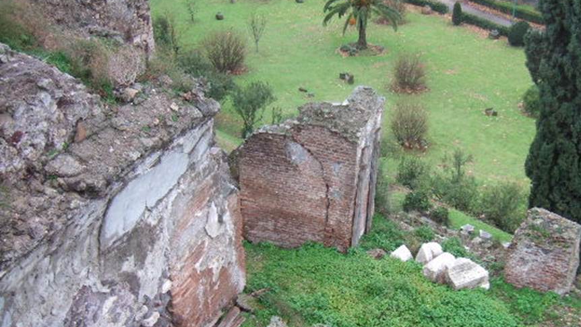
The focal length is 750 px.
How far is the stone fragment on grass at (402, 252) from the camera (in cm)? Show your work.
Edges: (391, 256), (406, 246)
Physical size ≈ 25.7 cm
Size in the image = √((406 - 391)² + (256 - 246)²) = 18 px
Depth = focal length · physical size / size in the image = 750 · 25.7 / 18 = 1070.8 cm
